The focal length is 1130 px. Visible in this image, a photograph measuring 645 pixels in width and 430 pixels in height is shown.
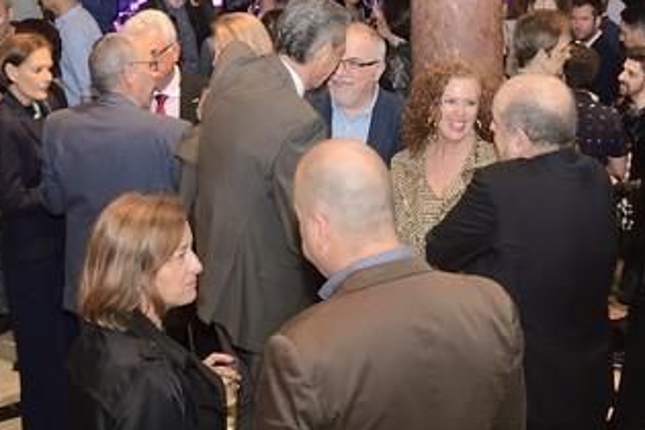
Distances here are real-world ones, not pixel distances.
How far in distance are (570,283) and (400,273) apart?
0.88 meters

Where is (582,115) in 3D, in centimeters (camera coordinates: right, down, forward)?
(86, -33, 383)

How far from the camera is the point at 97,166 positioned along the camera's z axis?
371cm

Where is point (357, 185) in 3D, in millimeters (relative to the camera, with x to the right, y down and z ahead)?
(60, -52, 2009)

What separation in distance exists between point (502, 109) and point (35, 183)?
6.06 feet

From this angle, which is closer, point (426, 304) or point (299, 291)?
point (426, 304)

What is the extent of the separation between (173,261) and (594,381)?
1184 mm

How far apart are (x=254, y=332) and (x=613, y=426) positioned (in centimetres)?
165

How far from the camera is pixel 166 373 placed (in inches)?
81.3

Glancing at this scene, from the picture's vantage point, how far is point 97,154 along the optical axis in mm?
3704

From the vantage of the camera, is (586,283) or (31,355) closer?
(586,283)

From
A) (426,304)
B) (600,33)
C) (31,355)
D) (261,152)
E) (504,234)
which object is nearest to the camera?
(426,304)

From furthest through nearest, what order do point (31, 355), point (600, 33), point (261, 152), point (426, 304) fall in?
point (600, 33) > point (31, 355) > point (261, 152) > point (426, 304)

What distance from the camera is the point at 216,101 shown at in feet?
11.6

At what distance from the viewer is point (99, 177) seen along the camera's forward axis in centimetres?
371

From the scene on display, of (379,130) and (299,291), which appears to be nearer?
(299,291)

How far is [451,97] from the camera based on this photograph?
11.6ft

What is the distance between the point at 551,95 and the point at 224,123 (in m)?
1.09

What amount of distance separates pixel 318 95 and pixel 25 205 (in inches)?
46.1

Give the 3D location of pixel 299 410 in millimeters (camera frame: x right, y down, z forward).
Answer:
(-38, 325, 1870)

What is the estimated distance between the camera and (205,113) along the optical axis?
3.57 m

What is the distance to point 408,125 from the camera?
374 centimetres

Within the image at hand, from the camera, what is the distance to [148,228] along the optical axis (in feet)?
7.32
